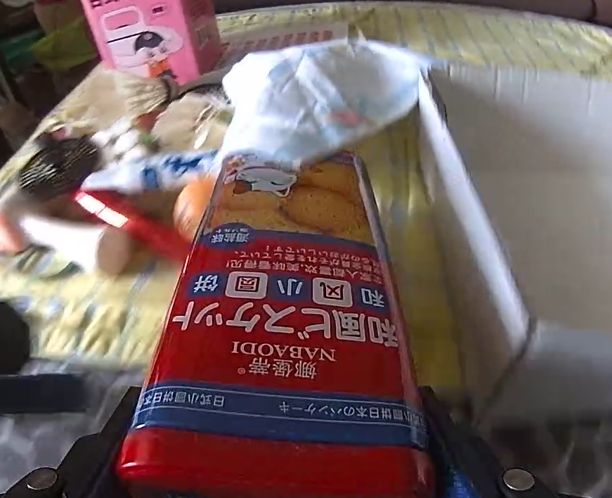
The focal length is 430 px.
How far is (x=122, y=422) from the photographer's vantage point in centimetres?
8.6

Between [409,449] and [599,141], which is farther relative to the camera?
[599,141]

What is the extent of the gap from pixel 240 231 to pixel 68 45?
1.390m

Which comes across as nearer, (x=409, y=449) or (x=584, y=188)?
(x=409, y=449)

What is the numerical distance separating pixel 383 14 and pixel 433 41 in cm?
10.7

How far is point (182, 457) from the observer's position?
0.245 feet

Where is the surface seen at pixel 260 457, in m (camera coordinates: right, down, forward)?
(-0.008, 0.040, 0.077)

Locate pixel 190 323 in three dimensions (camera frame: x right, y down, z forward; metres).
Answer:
(-0.028, 0.018, 0.103)

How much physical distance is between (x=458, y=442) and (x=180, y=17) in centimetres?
39.6

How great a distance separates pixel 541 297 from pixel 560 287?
0.63 inches

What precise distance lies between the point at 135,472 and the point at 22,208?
0.841ft

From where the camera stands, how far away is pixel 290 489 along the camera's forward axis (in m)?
0.073

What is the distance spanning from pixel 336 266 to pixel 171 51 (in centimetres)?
34.4

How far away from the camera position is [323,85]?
0.228 m

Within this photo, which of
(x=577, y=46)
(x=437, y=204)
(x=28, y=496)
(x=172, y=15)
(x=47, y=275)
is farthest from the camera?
(x=577, y=46)

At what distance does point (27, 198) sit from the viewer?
10.24 inches

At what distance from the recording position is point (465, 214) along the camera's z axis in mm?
167

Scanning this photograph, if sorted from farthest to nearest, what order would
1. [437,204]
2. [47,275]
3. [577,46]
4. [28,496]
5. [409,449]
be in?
1. [577,46]
2. [47,275]
3. [437,204]
4. [409,449]
5. [28,496]

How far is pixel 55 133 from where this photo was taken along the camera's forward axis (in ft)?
1.140

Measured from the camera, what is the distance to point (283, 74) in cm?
23.5

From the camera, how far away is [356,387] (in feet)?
0.301

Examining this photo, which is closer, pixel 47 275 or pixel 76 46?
pixel 47 275

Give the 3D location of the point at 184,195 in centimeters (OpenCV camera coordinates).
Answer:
(-6.9, -3.1, 24.2)
